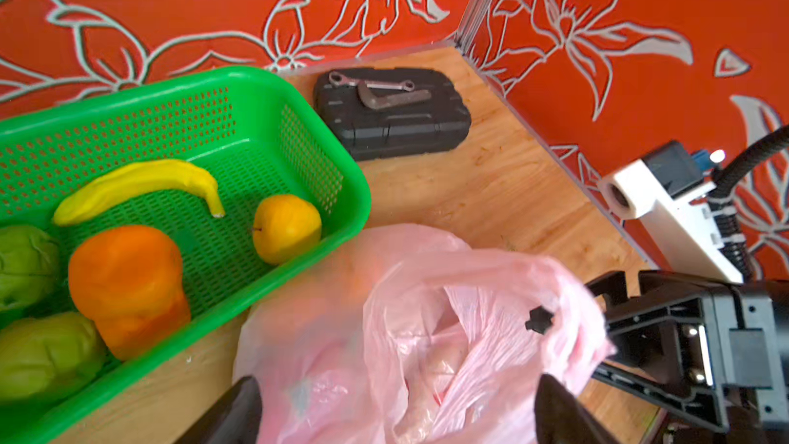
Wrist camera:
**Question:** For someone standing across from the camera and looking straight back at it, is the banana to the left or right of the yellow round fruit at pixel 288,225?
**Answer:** right

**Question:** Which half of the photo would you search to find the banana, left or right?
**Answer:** left

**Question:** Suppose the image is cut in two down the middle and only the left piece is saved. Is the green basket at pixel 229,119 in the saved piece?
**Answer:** yes

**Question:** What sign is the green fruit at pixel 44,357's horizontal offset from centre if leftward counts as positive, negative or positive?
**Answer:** positive

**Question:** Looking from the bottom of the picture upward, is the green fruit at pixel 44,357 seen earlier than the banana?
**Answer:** yes

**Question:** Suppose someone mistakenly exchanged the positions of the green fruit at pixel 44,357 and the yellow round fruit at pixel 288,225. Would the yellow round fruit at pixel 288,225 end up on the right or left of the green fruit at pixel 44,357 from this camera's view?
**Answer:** left

